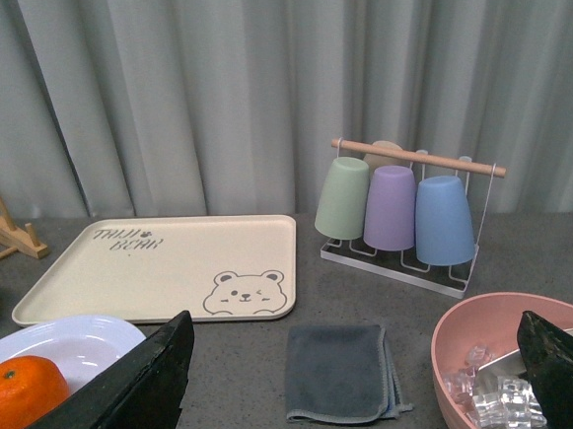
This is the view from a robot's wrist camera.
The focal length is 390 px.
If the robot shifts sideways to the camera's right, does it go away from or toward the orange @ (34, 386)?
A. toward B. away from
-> B
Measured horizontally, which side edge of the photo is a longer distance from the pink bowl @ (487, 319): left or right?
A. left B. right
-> A
